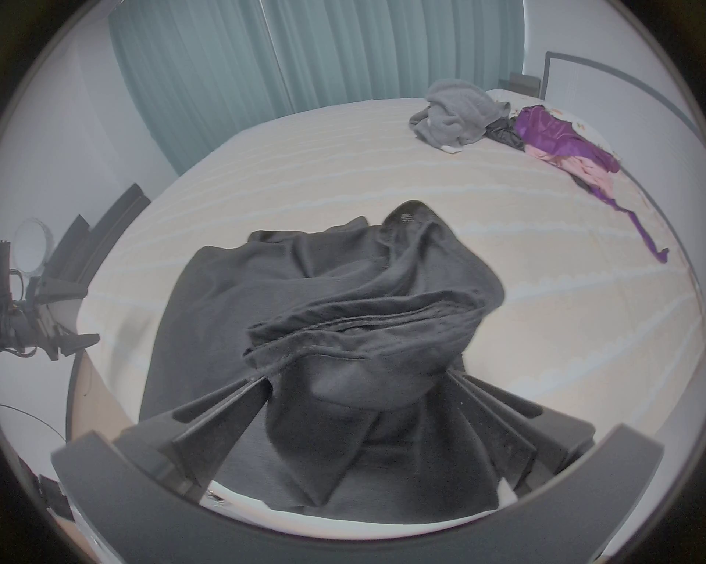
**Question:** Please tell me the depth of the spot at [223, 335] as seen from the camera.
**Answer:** 13.0 cm

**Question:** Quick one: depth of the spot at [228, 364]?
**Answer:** 11.7 cm

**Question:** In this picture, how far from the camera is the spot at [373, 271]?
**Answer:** 14.1 cm

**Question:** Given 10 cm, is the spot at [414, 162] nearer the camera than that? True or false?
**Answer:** False

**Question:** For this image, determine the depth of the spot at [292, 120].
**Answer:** 72.4 cm

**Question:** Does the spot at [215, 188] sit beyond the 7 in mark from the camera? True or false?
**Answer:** True

